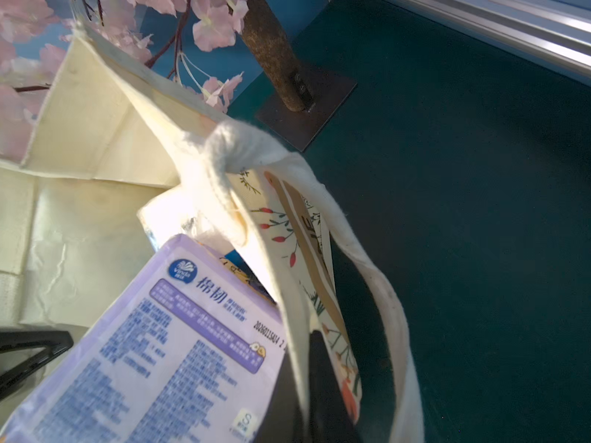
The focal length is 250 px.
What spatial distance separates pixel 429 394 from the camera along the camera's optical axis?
0.256 metres

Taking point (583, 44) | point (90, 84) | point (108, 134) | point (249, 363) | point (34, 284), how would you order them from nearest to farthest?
point (249, 363) < point (90, 84) < point (108, 134) < point (34, 284) < point (583, 44)

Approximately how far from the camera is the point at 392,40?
1.342 feet

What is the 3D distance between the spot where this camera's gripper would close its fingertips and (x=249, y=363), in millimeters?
46

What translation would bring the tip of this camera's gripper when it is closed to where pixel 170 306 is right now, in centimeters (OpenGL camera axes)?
(-7.0, 0.8, -3.3)

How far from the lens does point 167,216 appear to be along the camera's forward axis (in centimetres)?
18.0

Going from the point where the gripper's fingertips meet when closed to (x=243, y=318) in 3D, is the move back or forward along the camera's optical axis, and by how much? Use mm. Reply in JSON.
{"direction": "forward", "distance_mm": 37}

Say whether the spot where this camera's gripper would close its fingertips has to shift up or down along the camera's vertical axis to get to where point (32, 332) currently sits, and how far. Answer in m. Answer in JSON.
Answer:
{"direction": "down", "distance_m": 0.032}

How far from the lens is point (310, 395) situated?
0.067m

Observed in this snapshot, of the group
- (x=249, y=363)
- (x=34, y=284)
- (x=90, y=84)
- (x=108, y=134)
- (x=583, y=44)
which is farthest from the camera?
(x=583, y=44)

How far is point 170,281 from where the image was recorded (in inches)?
5.19

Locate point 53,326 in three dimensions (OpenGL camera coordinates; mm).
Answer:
(-193, -78, -201)

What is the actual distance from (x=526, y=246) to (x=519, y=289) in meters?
0.044

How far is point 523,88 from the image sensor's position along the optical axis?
0.300 m

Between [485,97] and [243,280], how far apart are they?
0.376 metres

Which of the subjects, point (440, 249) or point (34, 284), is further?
point (440, 249)

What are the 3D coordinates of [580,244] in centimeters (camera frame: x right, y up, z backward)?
(27.8, -2.1, -24.0)

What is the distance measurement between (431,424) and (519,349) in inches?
4.23

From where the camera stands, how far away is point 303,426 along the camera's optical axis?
0.203ft

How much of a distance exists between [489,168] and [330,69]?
0.964 ft

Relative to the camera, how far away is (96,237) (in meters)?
0.215

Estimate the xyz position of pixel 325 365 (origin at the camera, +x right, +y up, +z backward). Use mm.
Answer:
(9, -39, -73)

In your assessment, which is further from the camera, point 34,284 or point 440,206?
point 440,206

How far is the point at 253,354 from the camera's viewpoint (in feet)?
0.420

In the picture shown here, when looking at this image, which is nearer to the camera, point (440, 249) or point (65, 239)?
point (65, 239)

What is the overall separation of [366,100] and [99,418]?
0.434 meters

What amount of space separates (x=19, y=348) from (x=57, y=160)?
5.47 inches
